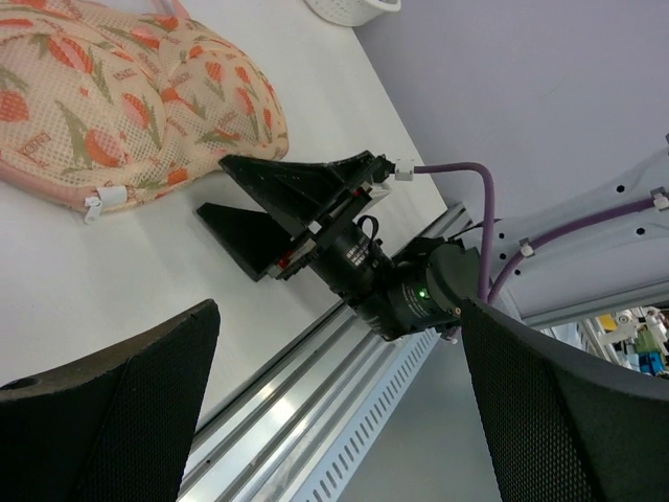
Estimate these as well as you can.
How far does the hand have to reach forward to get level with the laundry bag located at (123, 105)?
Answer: 0.204 m
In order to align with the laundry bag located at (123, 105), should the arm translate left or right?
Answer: Left
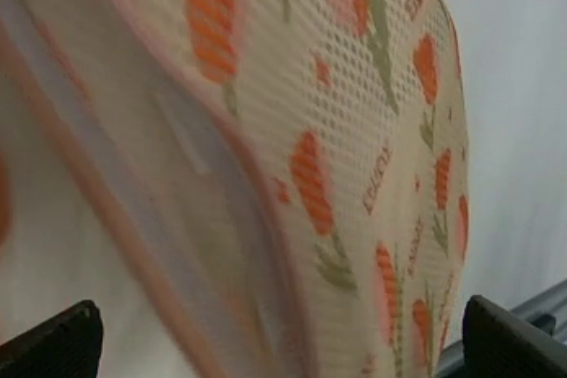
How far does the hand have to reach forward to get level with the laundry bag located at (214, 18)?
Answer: 0.023 m
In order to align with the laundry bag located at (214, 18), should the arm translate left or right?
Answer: Left
